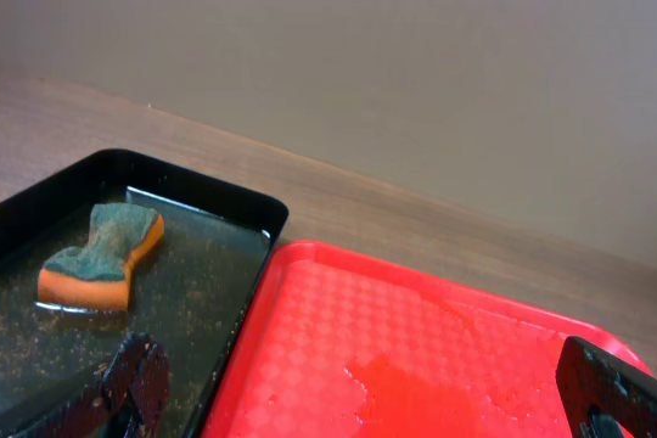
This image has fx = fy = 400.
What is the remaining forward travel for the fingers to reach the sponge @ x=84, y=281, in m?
0.140m
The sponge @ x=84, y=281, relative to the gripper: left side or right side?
Left
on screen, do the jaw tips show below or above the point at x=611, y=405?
Above
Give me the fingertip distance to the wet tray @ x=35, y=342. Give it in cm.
24.8cm
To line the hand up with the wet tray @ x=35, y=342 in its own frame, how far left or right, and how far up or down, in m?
0.199m to the left and 0.100m down
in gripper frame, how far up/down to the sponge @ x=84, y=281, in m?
0.076m down
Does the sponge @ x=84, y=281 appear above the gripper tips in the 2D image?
Yes
